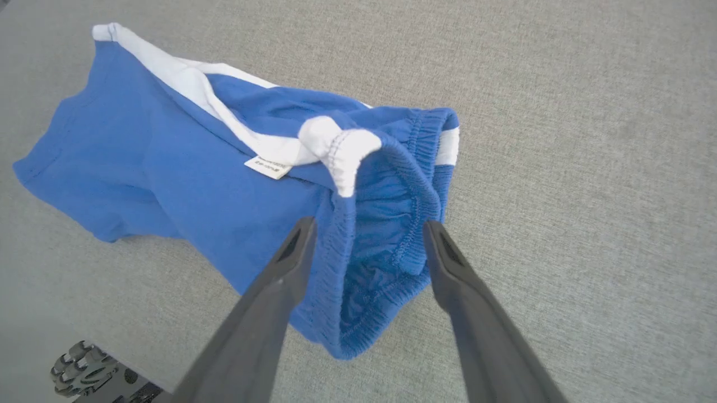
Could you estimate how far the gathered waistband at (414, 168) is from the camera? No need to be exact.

The depth is 12cm.

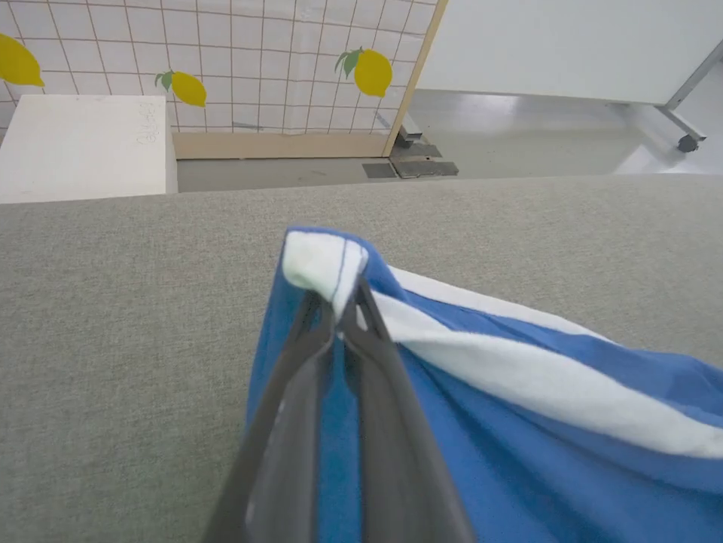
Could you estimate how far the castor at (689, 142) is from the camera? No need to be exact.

The depth is 129cm.

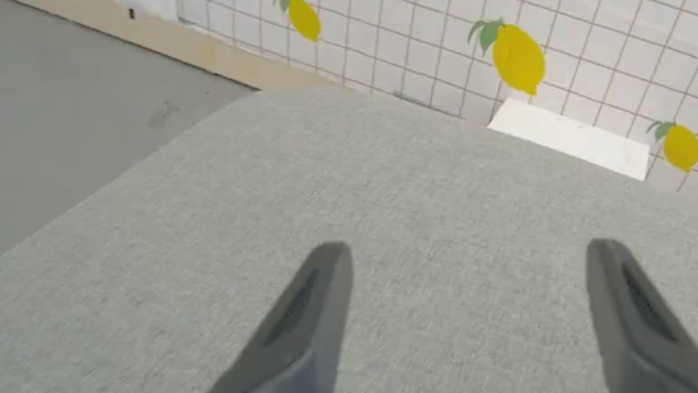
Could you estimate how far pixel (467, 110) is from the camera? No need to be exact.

The depth is 92cm.

